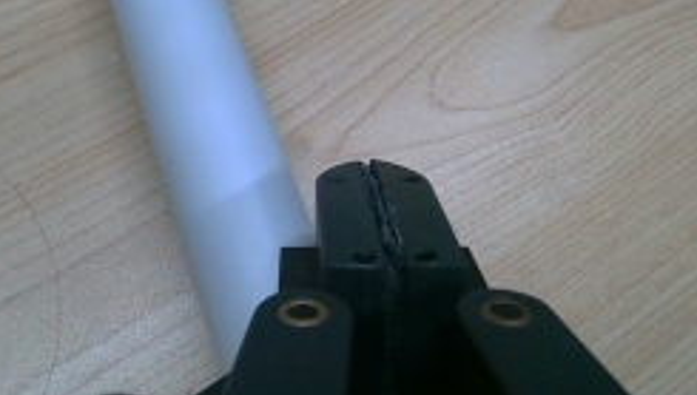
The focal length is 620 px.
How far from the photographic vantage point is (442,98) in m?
0.154

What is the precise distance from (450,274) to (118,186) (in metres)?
0.084

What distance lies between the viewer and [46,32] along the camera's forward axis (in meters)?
0.144

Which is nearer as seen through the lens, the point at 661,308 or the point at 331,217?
the point at 331,217

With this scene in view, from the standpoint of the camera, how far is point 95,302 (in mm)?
124

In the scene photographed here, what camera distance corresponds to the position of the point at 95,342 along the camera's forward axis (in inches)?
4.76

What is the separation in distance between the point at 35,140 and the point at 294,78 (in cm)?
6.2

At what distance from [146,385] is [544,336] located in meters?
0.082

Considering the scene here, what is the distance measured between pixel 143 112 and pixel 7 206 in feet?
0.117

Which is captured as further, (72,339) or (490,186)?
(490,186)

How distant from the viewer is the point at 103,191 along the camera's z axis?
13.2 cm

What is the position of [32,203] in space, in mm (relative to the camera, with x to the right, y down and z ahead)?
(-69, 1, 129)

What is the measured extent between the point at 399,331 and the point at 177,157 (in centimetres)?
6.6

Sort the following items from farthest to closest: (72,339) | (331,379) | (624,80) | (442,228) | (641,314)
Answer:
1. (624,80)
2. (641,314)
3. (72,339)
4. (442,228)
5. (331,379)

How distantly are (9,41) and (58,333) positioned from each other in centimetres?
7.3

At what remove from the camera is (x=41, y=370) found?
0.386 ft

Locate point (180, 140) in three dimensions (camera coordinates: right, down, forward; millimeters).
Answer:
(-35, -12, 125)

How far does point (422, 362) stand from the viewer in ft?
0.266

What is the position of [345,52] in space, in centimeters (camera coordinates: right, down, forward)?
(-0.1, -3.6, 15.5)

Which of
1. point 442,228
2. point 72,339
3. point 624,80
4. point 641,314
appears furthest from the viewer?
point 624,80

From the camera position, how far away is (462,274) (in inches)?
3.14

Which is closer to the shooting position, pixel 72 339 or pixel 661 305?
pixel 72 339

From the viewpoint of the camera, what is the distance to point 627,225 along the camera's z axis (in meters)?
0.149
